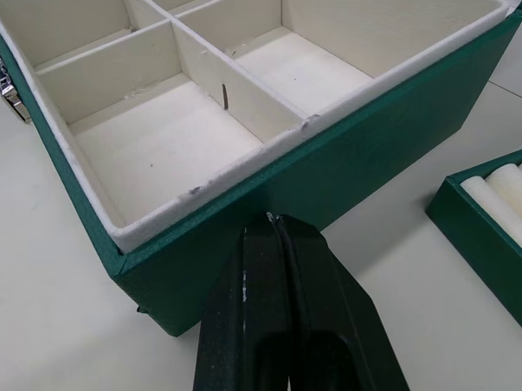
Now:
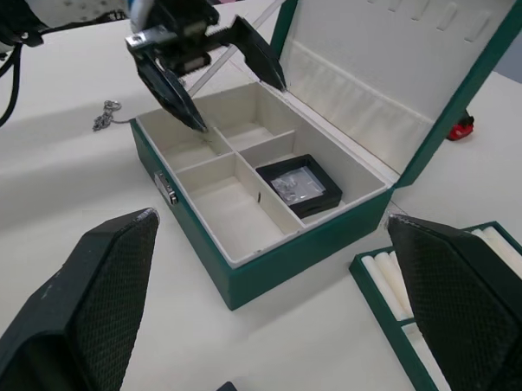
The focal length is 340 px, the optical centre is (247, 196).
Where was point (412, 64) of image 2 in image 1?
out of view
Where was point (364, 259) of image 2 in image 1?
[465, 182]
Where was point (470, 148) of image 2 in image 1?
out of view
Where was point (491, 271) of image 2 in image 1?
on the gripper
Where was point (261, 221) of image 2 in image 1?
[233, 140]
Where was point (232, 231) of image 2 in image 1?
[176, 166]
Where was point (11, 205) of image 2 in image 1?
out of view
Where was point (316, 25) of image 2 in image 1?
out of view
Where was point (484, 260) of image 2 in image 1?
on the gripper
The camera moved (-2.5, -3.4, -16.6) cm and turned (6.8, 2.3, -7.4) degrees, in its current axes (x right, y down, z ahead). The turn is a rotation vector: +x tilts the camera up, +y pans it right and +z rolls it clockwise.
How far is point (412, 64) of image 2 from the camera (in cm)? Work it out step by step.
Same point in image 1: out of view, so can't triangulate
Depth ≈ 28.9 cm
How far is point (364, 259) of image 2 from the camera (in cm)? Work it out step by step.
Same point in image 1: (465, 182)
Lens distortion: small
Corrected for the turn = (465, 182) rotated by (-6.8, -2.3, 7.4) degrees = (445, 249)
Parallax in x = 445 − 364 = 81 px
Pixels from centre = 445 − 247 = 198 px
Depth = (focal length × move right − pixels from centre × move ahead) / parallax = (340 × (-2.5) − 198 × (-16.6)) / 81 = (-850 − (-3286.8)) / 81 = 2436.8 / 81 = 30.1 cm
